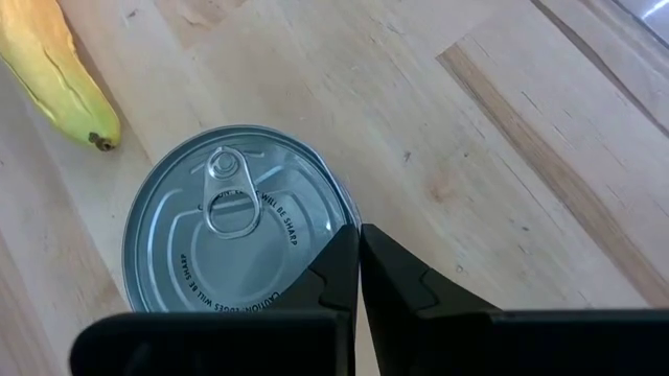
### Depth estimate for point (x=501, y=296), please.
12.8 cm

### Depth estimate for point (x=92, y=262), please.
16.2 cm

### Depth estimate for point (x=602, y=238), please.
12.3 cm

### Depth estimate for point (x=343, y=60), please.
14.9 cm

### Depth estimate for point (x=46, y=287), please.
16.6 cm

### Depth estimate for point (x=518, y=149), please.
13.2 cm

